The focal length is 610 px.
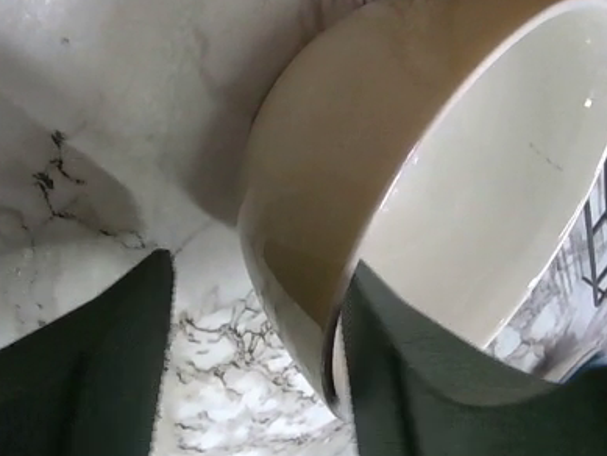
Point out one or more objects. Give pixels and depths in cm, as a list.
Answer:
- bowl (448, 164): 20.0 cm

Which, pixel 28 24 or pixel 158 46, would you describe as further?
pixel 158 46

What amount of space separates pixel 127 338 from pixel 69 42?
5.8 centimetres

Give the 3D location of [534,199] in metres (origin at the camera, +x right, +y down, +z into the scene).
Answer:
(0.072, -0.009, 0.192)

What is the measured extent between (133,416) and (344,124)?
6.6cm

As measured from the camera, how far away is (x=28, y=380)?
0.07 m

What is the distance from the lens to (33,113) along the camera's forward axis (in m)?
0.12

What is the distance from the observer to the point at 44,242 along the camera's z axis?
136 mm

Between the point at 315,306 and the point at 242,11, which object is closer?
the point at 315,306

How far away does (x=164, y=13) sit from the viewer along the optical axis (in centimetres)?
12.7

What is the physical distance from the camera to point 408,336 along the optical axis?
0.09m

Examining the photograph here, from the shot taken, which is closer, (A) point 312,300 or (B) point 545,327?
(A) point 312,300

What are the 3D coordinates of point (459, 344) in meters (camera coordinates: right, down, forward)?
(0.023, 0.017, 0.093)

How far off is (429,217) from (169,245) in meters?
0.09

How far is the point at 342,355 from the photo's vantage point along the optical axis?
13.4cm

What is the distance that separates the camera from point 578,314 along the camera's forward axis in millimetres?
612

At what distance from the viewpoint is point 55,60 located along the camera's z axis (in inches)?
4.54
